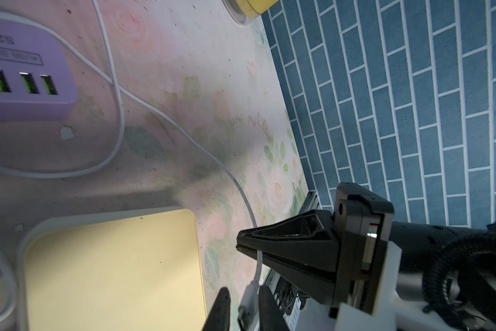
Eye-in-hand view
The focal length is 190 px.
If I wanted my jaws lined up with the purple USB socket seen at (x=23, y=81), how far would I slide sideways? Measure in centimetres. Roughly 14 centimeters to the left for the purple USB socket seen at (x=23, y=81).
how much further forward from the gripper tips to the purple USB socket seen at (x=23, y=81)
Measure in centimetres. Around 7 centimeters to go.
In the wrist image, what vertical offset does the purple USB socket seen at (x=23, y=81) have from the end effector's pointing axis? Measure in centimetres. The purple USB socket seen at (x=23, y=81) is 9 centimeters up.
